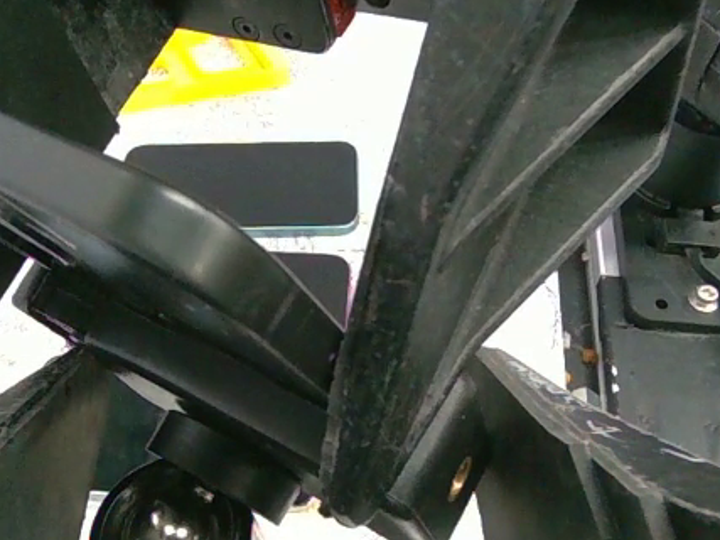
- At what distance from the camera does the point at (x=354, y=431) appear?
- Looks like 86 millimetres.
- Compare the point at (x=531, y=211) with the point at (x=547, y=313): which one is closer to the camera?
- The closer one is the point at (x=531, y=211).
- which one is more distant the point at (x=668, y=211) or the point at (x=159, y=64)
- The point at (x=159, y=64) is further.
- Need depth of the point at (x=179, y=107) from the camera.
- It's 493 millimetres away.
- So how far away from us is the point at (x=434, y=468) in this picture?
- It's 99 millimetres away.
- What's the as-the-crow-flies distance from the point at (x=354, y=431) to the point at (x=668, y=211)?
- roughly 362 millimetres
